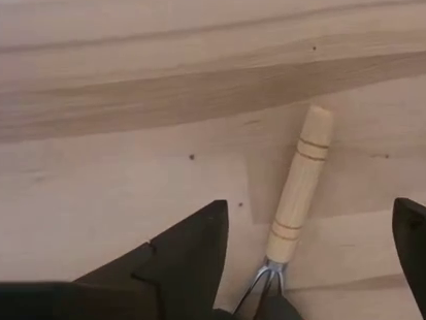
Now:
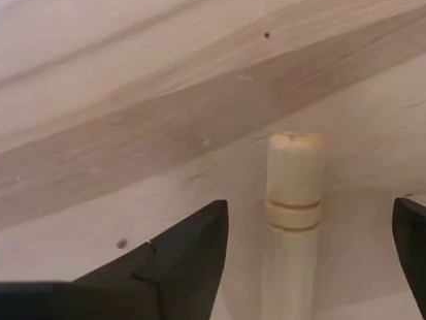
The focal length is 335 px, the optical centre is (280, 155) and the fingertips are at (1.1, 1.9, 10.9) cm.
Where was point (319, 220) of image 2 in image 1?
[326, 158]
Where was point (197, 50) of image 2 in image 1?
[272, 46]
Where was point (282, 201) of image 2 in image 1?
[309, 140]
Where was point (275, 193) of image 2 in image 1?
[306, 136]
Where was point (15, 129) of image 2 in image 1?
[140, 68]
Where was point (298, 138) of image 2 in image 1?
[325, 109]
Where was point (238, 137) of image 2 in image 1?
[284, 103]
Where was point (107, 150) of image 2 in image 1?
[198, 94]
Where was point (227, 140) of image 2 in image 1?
[277, 104]
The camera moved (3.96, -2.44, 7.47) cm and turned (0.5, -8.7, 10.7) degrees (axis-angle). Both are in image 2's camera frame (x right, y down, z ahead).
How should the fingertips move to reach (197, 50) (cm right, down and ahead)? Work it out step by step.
Same point in image 1: (272, 46)
Lens distortion: small
With the camera's turn undone = (272, 46) rotated by (-0.5, 8.7, -10.7) degrees = (303, 47)
Shift in x = 303 - 197 = 106 px
Pixels from centre = 303 - 280 = 23 px
Depth = (focal length * move right - pixels from centre * move ahead) / shift = (335 * 3.96 - 23 * 7.47) / 106 = (1326.6 - 171.81) / 106 = 1154.79 / 106 = 10.9 cm
Right of the camera = (x - centre x) * depth / focal length = (197 - 280) * 10.9 / 335 = -2.7 cm
Down from the camera = (y - centre y) * depth / focal length = (50 - 155) * 10.9 / 335 = -3.4 cm
Offset = (right, down, depth) - fingertips = (-2.7, -3.4, 10.9) - (1.1, 1.9, 10.9) = (-3.8, -5.3, 0.0) cm
Would closing now pinch that exact spot? no
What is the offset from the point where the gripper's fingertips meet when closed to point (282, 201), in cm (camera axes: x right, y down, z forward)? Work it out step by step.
Same point in image 1: (309, 140)
Lens distortion: small
With the camera's turn undone = (309, 140) rotated by (-0.5, 8.7, -10.7) degrees = (358, 133)
Shift in x = 358 - 282 = 76 px
Pixels from centre = 358 - 280 = 78 px
Depth = (focal length * move right - pixels from centre * move ahead) / shift = (335 * 3.96 - 78 * 7.47) / 76 = (1326.6 - 582.66) / 76 = 743.94 / 76 = 9.8 cm
Right of the camera = (x - centre x) * depth / focal length = (282 - 280) * 9.8 / 335 = 0.1 cm
Down from the camera = (y - centre y) * depth / focal length = (201 - 155) * 9.8 / 335 = 1.3 cm
Offset = (right, down, depth) - fingertips = (0.1, 1.3, 9.8) - (1.1, 1.9, 10.9) = (-1.0, -0.6, -1.1) cm
Would closing now pinch that exact spot? yes
